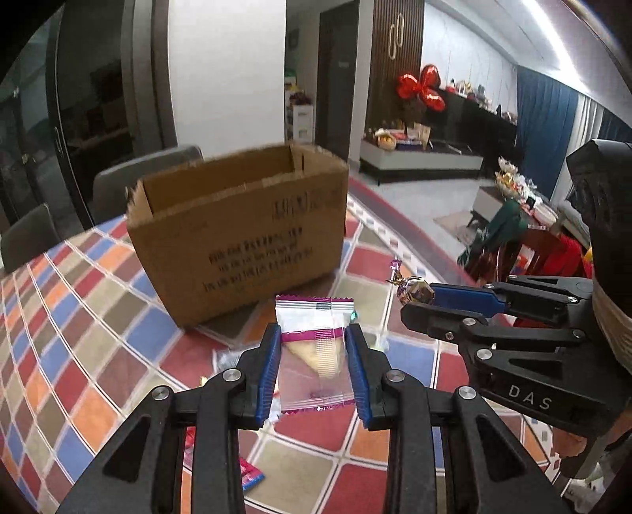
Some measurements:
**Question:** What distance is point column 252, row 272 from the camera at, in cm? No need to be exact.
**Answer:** 26

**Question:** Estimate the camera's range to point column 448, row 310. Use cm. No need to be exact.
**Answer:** 12

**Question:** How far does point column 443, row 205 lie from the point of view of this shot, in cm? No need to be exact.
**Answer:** 205

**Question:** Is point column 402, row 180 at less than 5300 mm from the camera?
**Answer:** Yes.

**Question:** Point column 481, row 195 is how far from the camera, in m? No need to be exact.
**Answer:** 1.52

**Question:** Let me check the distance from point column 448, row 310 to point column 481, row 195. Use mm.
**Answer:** 1973

